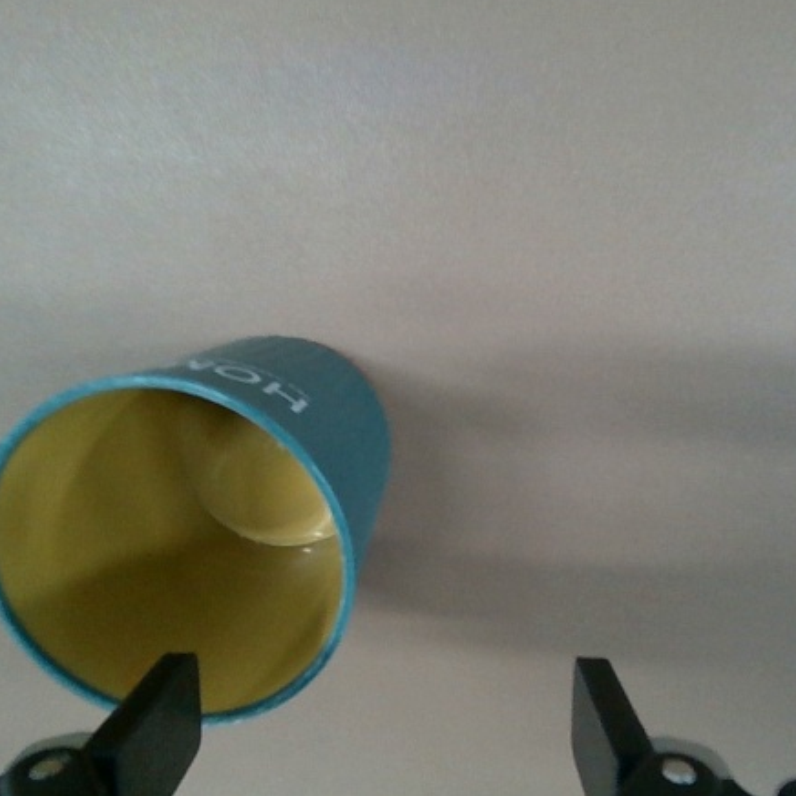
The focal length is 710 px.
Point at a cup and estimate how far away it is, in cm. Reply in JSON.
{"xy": [181, 508], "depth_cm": 23.2}
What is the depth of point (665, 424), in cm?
23.4
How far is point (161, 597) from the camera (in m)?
0.20
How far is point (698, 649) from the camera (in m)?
0.25
